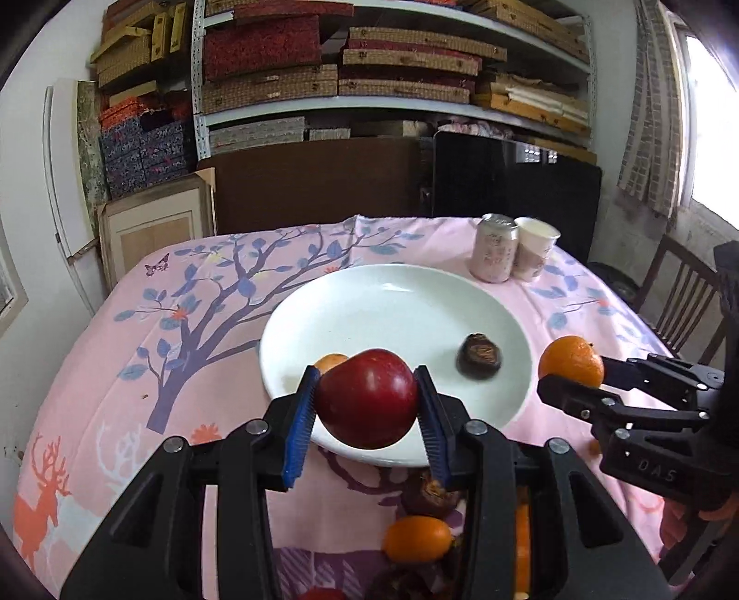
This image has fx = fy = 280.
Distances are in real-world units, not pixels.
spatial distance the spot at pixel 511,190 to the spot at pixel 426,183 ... 0.36 m
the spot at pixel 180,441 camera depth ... 0.06 m
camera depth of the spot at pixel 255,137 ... 0.92 m
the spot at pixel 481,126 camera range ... 0.99 m
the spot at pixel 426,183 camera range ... 1.05 m
